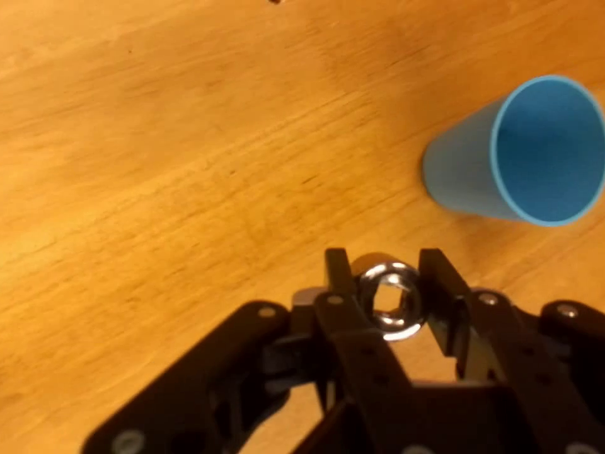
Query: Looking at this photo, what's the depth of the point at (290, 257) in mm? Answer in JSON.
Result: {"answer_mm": 278}
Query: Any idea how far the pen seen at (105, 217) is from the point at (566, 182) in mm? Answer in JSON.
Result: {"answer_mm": null}
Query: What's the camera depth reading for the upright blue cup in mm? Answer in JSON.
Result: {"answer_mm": 241}
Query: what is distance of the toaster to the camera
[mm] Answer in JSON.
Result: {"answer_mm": null}
